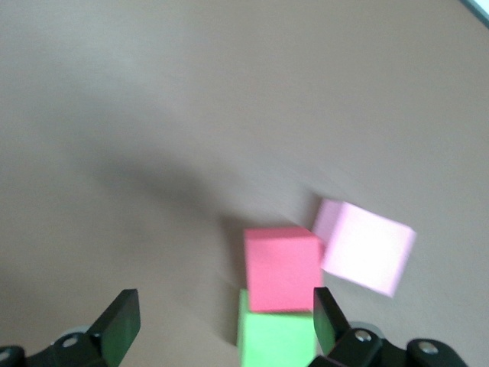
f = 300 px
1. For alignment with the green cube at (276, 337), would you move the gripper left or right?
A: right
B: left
A: right
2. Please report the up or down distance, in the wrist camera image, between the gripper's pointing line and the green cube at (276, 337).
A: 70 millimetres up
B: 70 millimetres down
B: 70 millimetres down
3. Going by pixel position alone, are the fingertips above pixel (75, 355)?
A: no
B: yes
B: yes
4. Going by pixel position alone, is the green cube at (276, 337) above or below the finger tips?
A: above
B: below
B: below
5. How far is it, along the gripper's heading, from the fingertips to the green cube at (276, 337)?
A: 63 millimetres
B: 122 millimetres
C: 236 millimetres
A: 63 millimetres
